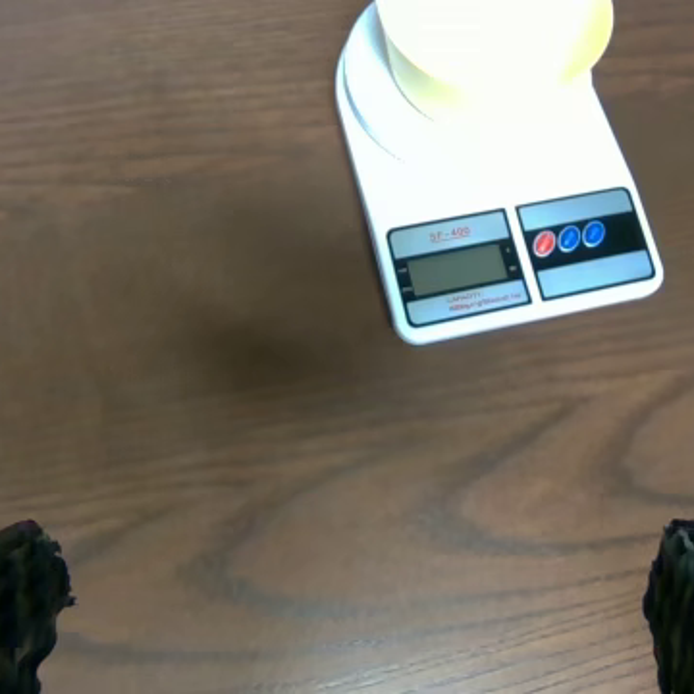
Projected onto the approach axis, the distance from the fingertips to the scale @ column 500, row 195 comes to 11 in.
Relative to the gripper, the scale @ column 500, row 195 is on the right.
